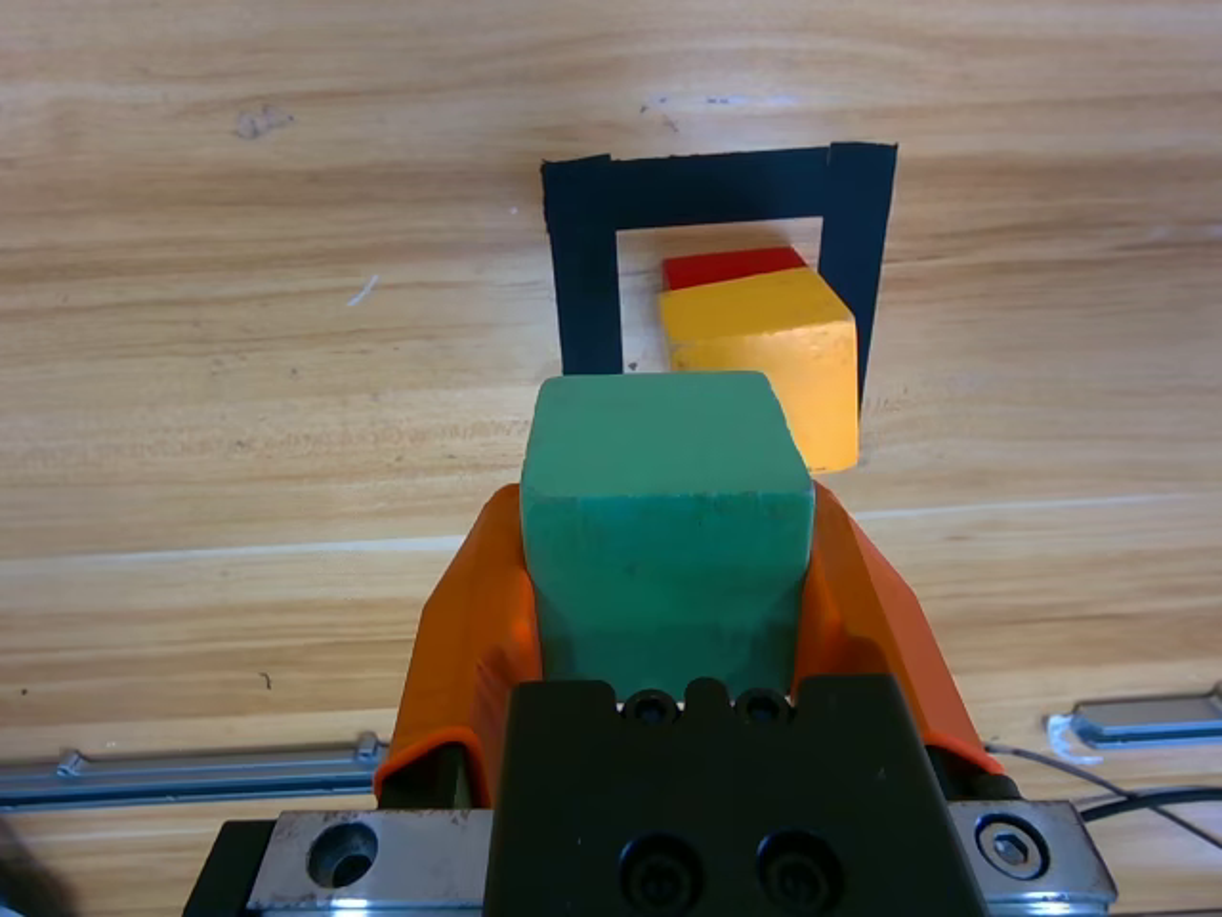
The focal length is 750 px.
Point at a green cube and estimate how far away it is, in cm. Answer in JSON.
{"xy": [663, 518], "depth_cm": 10.4}
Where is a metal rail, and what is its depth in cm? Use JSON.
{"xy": [182, 774], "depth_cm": 33.3}
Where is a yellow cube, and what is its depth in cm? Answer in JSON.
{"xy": [764, 352], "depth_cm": 16.1}
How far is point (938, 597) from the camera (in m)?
0.306
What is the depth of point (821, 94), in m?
0.208
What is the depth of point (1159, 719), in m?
0.335
